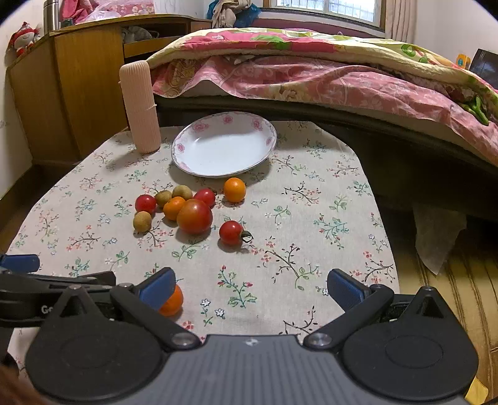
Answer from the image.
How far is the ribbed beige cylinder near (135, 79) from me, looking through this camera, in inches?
The distance between the lens and the ribbed beige cylinder near (135, 79) is 12.6 in.
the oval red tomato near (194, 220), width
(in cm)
The real-world width of the oval red tomato near (194, 220) is close to 4.0 cm.
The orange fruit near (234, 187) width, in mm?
From the image, the width of the orange fruit near (234, 187) is estimated at 31 mm.
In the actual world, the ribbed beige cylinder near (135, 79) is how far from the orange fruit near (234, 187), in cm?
As the crow flies, the ribbed beige cylinder near (135, 79) to the orange fruit near (234, 187) is 27.2 cm.
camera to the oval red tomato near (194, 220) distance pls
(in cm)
The oval red tomato near (194, 220) sits 26.5 cm from the camera.
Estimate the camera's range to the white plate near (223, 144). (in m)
In this image, the depth of the white plate near (223, 144) is roughly 0.417 m.
